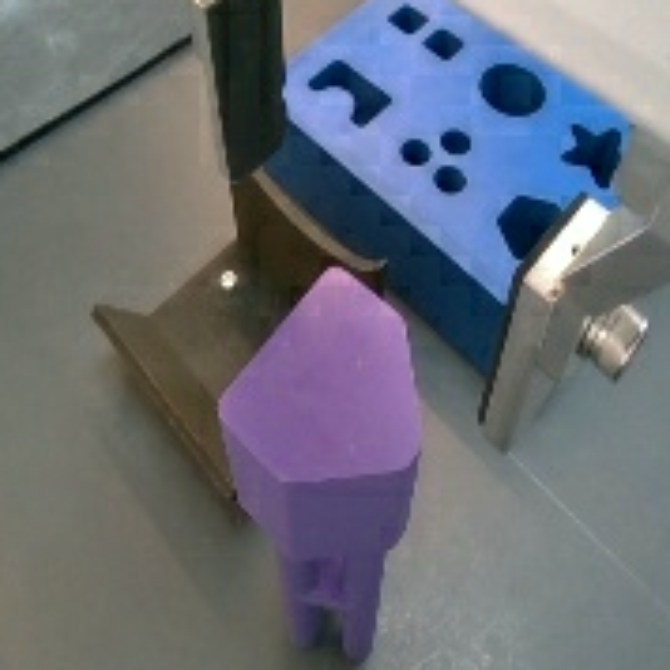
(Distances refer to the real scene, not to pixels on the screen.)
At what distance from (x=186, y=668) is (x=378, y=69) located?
29.6 cm

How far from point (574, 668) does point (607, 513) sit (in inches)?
2.62

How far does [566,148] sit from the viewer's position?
0.360 meters

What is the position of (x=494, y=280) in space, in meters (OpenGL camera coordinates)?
(0.084, 0.021, -0.310)

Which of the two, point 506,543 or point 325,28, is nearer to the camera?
point 506,543

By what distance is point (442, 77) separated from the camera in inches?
15.46

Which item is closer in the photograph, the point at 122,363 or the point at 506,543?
the point at 506,543

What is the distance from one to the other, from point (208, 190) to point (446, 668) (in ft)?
0.919

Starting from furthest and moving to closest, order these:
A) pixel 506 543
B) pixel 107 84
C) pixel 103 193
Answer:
pixel 107 84, pixel 103 193, pixel 506 543

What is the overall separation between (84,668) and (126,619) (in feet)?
0.077

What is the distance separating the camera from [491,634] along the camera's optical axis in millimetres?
274

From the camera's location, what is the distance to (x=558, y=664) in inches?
10.51

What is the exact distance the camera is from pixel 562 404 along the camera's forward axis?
1.092 ft

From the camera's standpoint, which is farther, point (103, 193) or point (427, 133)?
point (103, 193)

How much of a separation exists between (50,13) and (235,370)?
0.270m

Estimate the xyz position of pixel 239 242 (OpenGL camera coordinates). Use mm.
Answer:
(-61, 44, -378)

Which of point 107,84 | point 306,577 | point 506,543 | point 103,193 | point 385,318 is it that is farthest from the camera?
point 107,84

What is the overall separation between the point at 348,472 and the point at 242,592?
0.159m

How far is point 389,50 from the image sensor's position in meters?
0.406

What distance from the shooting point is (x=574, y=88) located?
0.387m

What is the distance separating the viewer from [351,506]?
0.515 feet

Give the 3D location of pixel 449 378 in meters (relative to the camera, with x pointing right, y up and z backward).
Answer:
(0.067, -0.019, -0.342)

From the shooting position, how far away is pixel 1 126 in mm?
425
